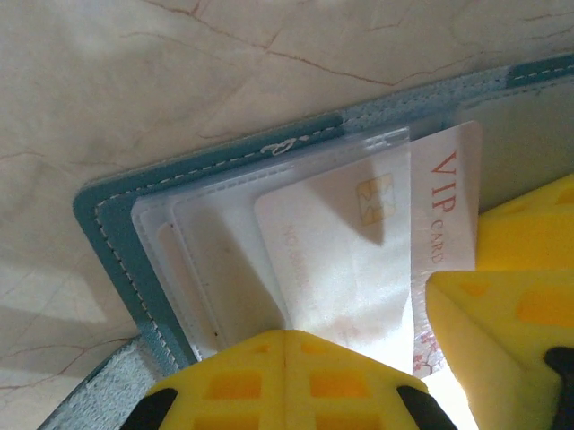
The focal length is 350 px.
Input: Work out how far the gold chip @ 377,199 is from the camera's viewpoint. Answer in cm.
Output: It's roughly 8cm from the lens.
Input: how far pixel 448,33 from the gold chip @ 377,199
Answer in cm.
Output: It's about 4cm.
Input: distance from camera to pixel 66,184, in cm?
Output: I'd say 7cm.
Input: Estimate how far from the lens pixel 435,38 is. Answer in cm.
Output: Pixel 435,38 sits about 8cm away.
